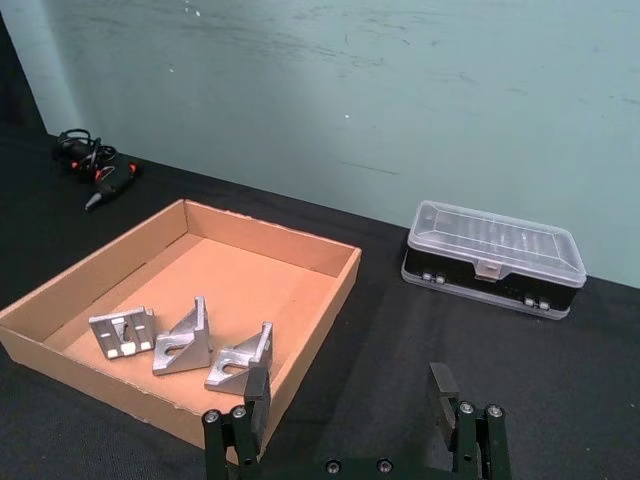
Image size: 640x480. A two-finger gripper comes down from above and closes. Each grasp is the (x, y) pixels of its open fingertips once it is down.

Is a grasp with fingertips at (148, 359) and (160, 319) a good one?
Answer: Yes

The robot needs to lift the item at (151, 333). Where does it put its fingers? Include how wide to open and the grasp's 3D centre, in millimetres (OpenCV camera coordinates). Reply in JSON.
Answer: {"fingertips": [[145, 383], [168, 318]], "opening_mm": 61, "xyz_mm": [-118, 78, 286]}

